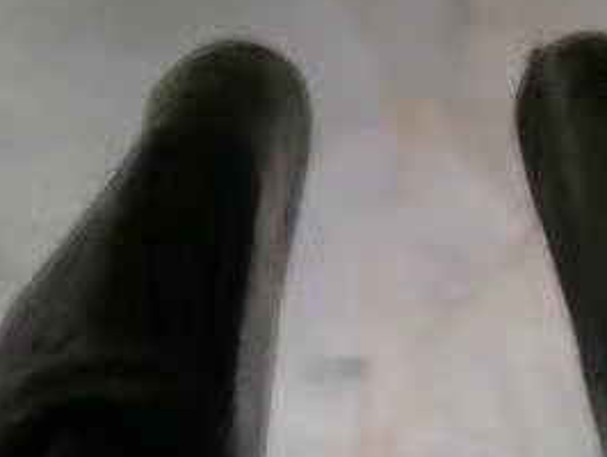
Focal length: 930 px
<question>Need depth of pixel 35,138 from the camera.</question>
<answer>~62.8cm</answer>
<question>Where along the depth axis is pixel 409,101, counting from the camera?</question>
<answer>~63.9cm</answer>
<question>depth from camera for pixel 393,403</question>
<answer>~66.1cm</answer>
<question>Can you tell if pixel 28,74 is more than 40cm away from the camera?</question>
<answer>Yes</answer>
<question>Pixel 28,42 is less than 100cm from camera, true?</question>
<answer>Yes</answer>
